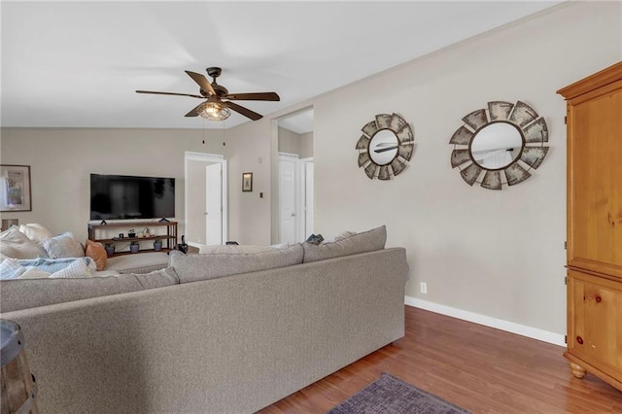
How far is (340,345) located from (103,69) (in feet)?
11.0

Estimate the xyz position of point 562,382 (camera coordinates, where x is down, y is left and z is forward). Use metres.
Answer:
(1.07, -1.53, 1.88)

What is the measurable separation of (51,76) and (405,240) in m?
3.99

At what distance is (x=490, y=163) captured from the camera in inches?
107

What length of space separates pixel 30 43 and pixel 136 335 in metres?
2.67

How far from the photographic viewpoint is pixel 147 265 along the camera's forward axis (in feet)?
10.4

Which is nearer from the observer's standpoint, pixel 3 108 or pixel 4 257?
pixel 4 257

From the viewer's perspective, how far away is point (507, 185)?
2633 millimetres

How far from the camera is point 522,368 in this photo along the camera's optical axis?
2041mm

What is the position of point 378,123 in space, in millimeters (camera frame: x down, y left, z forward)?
(-964, -784, 3584)

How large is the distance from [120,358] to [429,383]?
1683 mm

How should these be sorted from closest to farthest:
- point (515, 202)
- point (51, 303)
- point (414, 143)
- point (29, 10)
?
point (51, 303) → point (29, 10) → point (515, 202) → point (414, 143)

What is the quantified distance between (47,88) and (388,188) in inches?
155

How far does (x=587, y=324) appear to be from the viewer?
184cm

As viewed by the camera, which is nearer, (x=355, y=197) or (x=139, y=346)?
(x=139, y=346)

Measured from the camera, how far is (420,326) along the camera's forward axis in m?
2.77

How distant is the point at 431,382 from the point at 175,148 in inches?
228

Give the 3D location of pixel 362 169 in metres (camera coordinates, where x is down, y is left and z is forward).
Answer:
(-0.46, -0.63, 3.80)

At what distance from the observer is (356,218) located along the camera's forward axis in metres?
3.88

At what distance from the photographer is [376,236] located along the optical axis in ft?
7.82

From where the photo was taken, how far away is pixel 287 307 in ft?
5.50

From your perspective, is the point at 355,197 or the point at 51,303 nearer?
the point at 51,303

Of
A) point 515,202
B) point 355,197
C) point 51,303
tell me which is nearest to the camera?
point 51,303
